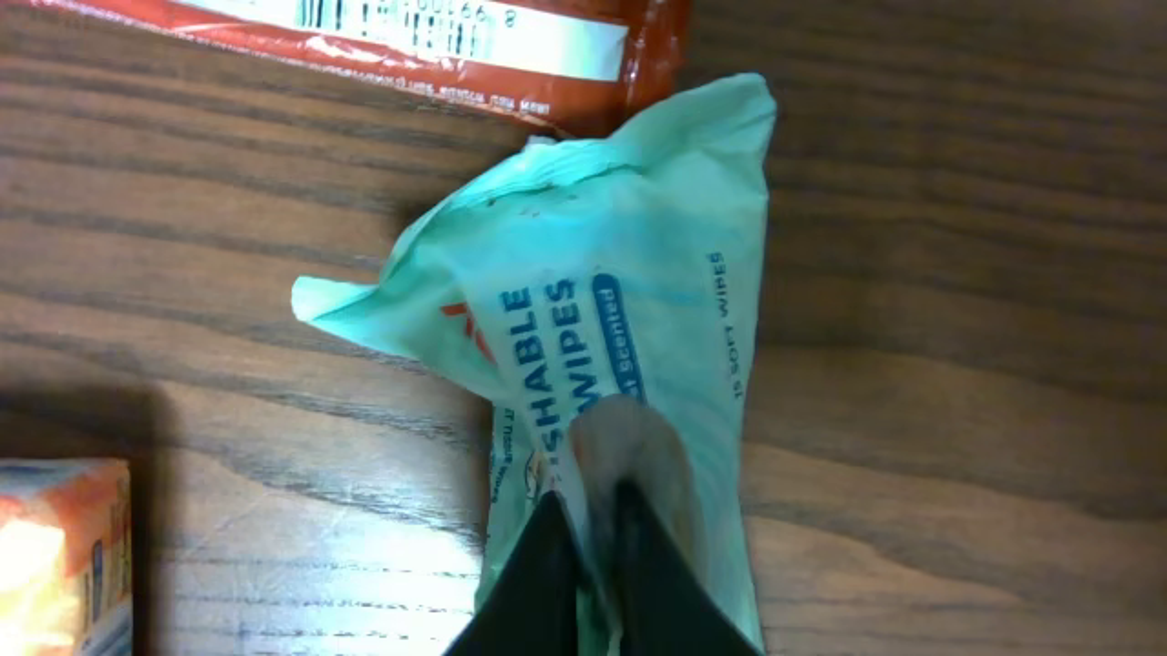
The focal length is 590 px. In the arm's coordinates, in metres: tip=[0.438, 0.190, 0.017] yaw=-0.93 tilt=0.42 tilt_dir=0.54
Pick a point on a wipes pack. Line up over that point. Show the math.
Wipes pack: at (566, 292)
Spot straight below the gripper: (576, 542)
Error right in the image ≈ -0.002 m
Error up in the image ≈ 0.040 m
Image right, in the arm's axes = (cos(yaw), sin(yaw)) = (cos(-0.93), sin(-0.93)) = (0.598, -0.802)
Image up, in the arm's axes = (-sin(yaw), cos(yaw)) = (0.802, 0.598)
Move = error right × image right + error up × image up = -0.002 × (0.598, -0.802) + 0.040 × (0.802, 0.598) = (0.031, 0.026) m
Target = tip + move = (0.438, 0.190) + (0.031, 0.026) = (0.469, 0.216) m
Length of the move = √(0.031² + 0.026²) = 0.040 m
Lined up before the move (within 0.02 m)? 0.040 ≥ 0.02, so no
